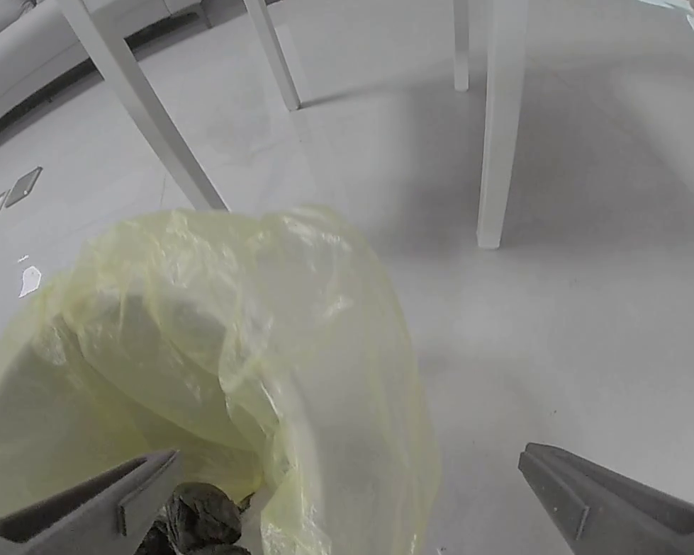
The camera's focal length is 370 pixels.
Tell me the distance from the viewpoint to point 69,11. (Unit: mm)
218 mm

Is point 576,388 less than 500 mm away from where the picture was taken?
Yes

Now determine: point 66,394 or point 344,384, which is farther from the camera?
Point 66,394

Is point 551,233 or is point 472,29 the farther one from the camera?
Point 472,29

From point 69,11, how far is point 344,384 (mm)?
360 mm

